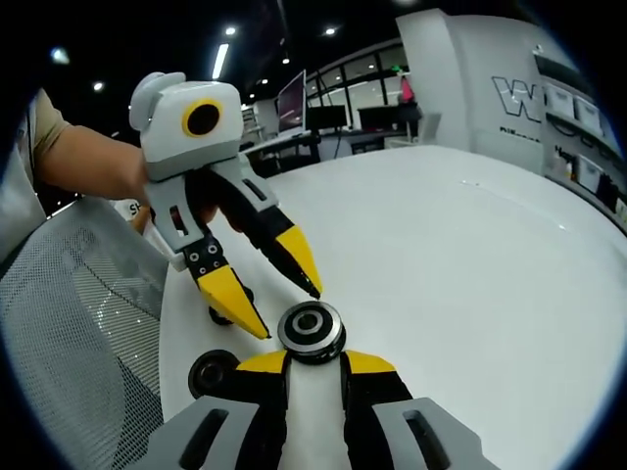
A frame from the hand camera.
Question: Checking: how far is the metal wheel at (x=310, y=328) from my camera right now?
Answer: Estimated at 4.9 in.

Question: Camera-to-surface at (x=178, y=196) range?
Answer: Its depth is about 4.3 in.

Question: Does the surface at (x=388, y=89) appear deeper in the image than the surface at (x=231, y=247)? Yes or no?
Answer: Yes.

